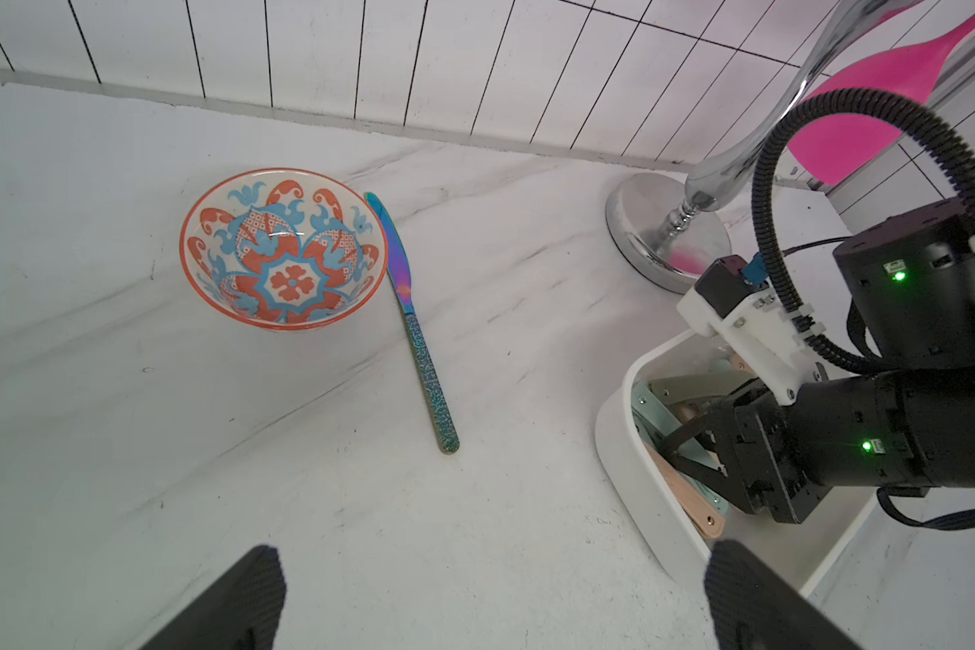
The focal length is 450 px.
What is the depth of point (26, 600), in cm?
21.2
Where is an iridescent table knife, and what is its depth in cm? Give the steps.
Pixel: (413, 319)
Edges: (377, 196), (452, 453)
Apparent span = sqrt((452 - 377)^2 + (453 - 196)^2) = 268 px
Physical span ≈ 21.4 cm
Depth = focal length * physical span / apparent span = 450 * 21.4 / 268 = 35.9 cm
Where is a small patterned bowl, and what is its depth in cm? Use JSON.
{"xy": [286, 246], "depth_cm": 33.4}
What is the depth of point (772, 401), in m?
0.271
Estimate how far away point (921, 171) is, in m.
0.622
